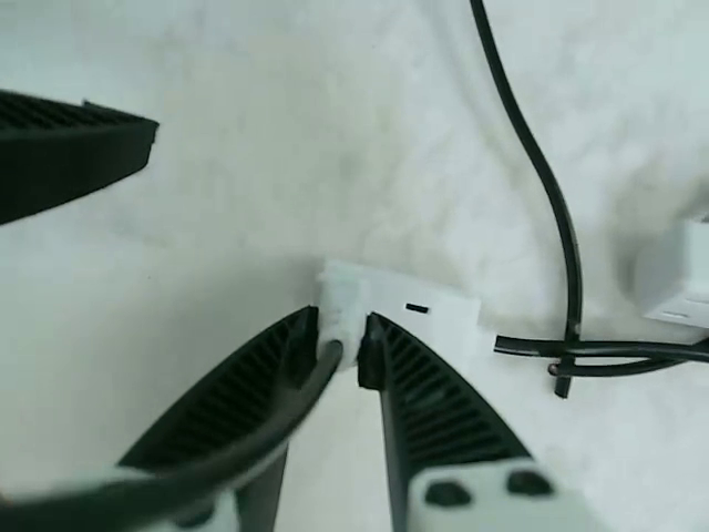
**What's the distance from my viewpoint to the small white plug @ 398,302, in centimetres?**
15.7

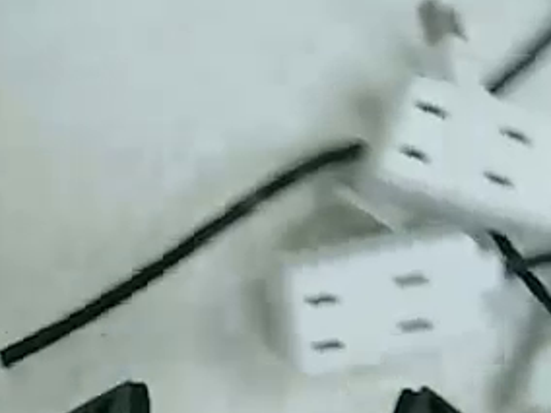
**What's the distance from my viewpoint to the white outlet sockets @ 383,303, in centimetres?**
21.0

